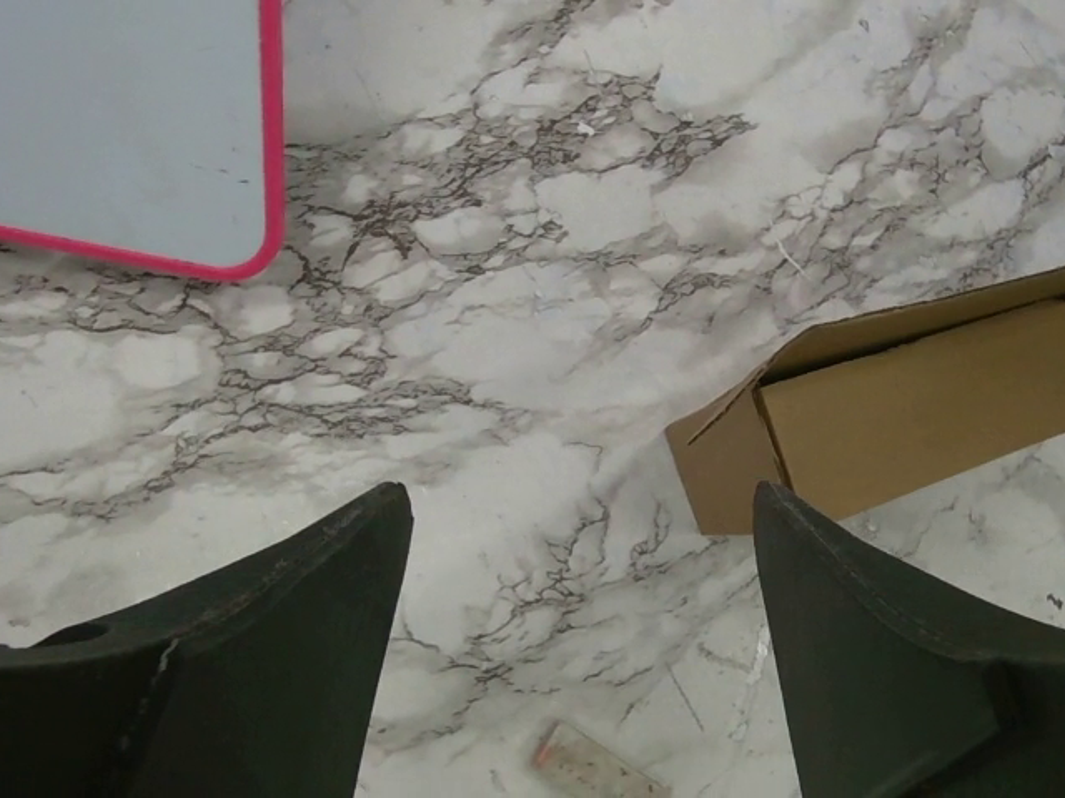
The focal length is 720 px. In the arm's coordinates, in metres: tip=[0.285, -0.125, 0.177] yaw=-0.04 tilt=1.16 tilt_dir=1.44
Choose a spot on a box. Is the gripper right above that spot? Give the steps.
Box: pixel (917, 389)
Spot straight below the gripper: (513, 557)
Offset right in the picture: about 0.131 m
Offset up in the picture: about 0.053 m
Picture right, in the arm's axes = (cos(yaw), sin(yaw)) = (cos(-0.04), sin(-0.04)) = (0.999, -0.040)
Picture up, in the arm's axes = (-sin(yaw), cos(yaw)) = (0.040, 0.999)
Move = offset right * picture right + offset up * picture up = 0.131 * (0.999, -0.040) + 0.053 * (0.040, 0.999) = (0.133, 0.048) m
New position = tip + move = (0.285, -0.125) + (0.133, 0.048) = (0.418, -0.077) m
Length of the move = sqrt(0.133^2 + 0.048^2) = 0.141 m
Lined up (within 0.02 m)? 0.141 >= 0.02, so no
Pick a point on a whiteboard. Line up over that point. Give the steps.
Whiteboard: pixel (95, 120)
Spot straight below the gripper: (513, 557)
Offset right in the picture: about -0.149 m
Offset up in the picture: about 0.134 m
Picture right, in the arm's axes = (cos(yaw), sin(yaw)) = (cos(-0.04), sin(-0.04)) = (0.999, -0.040)
Picture up, in the arm's axes = (-sin(yaw), cos(yaw)) = (0.040, 0.999)
Move = offset right * picture right + offset up * picture up = -0.149 * (0.999, -0.040) + 0.134 * (0.040, 0.999) = (-0.143, 0.140) m
New position = tip + move = (0.285, -0.125) + (-0.143, 0.140) = (0.142, 0.015) m
Length of the move = sqrt((-0.143)^2 + 0.140^2) = 0.200 m
Lined up already (within 0.02 m)? 0.200 >= 0.02, so no
